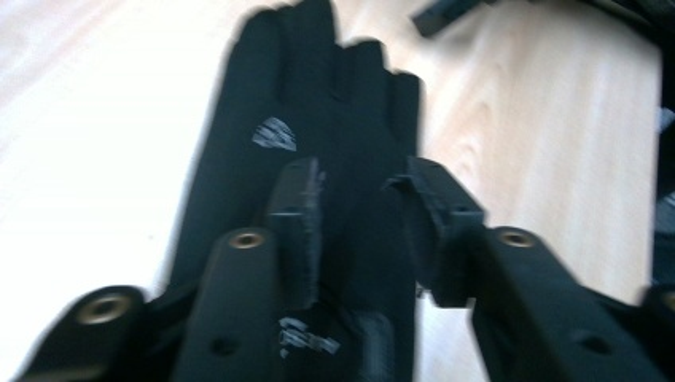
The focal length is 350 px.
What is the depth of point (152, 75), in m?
0.184
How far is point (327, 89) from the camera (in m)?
0.192
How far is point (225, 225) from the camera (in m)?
0.151
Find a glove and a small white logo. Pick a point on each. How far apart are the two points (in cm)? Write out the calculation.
Glove: at (316, 102), depth: about 18.7 cm
Small white logo: at (273, 136), depth: about 17.3 cm
Gap in the image plane: about 2.9 cm
Depth gap = 18.7 - 17.3 = 1.4 cm
Distance = sqrt(gap in the image plane^2 + depth gap^2) = sqrt(2.9^2 + 1.4^2) = 3.2 cm
